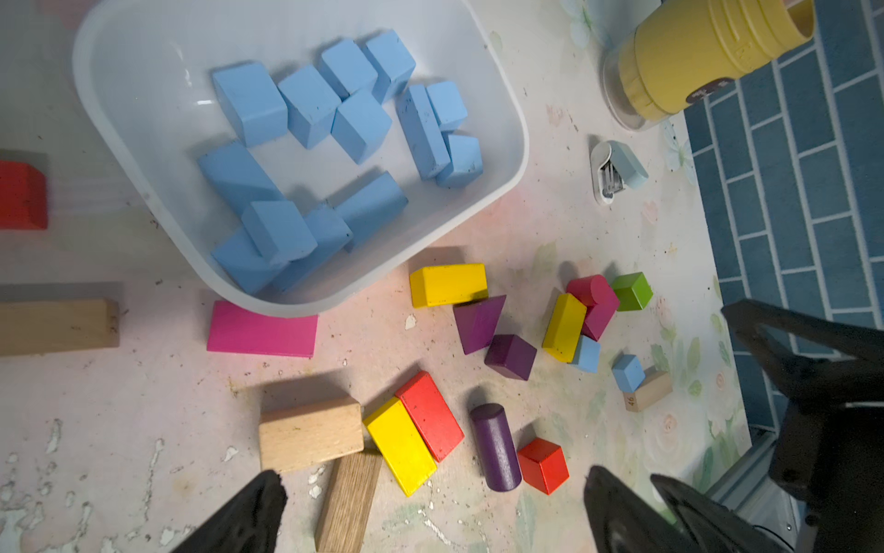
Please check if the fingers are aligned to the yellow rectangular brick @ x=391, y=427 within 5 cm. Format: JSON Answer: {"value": false}
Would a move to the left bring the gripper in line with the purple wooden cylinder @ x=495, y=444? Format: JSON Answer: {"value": false}
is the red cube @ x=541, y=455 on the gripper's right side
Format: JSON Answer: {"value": true}
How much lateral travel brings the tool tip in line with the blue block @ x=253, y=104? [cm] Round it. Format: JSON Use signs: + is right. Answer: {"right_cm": -11}
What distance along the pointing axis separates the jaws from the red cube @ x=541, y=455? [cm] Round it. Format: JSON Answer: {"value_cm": 12}
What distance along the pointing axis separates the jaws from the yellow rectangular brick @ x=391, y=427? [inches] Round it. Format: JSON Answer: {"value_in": 4}
